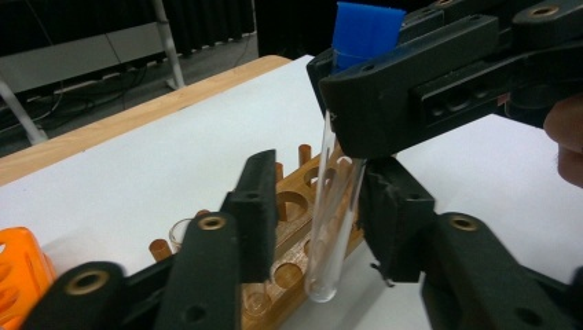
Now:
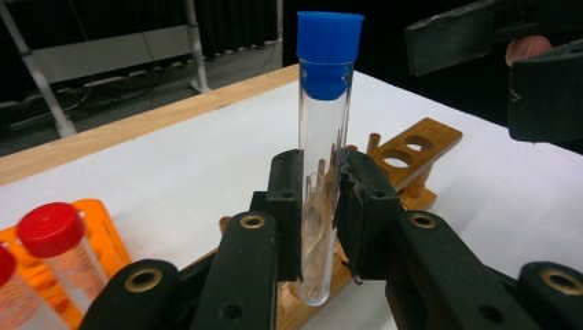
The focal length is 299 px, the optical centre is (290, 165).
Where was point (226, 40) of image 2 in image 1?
[201, 35]
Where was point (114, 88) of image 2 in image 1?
[88, 93]
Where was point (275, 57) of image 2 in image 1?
[252, 49]
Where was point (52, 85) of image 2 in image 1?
[19, 95]
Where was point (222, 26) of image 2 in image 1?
[195, 21]
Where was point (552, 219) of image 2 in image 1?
[523, 204]
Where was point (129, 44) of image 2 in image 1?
[98, 46]
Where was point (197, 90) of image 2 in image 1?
[174, 88]
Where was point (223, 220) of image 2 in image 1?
[154, 244]
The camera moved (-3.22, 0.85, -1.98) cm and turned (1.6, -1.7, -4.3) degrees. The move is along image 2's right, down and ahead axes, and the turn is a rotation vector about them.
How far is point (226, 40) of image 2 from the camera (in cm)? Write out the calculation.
Same point in image 1: (201, 35)
Lens distortion: small
Corrected for the turn = (201, 35) rotated by (-1.6, 1.7, 4.3) degrees = (221, 40)
Disparity in x = 221 - 226 = -5 px, too small to triangulate
Estimated depth: about 225.5 cm
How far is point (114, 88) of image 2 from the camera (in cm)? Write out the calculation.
Same point in image 1: (88, 93)
Lens distortion: small
Corrected for the turn = (88, 93) rotated by (-1.6, 1.7, 4.3) degrees = (107, 89)
Disparity in x = 107 - 114 = -7 px, too small to triangulate
Estimated depth: about 182.4 cm
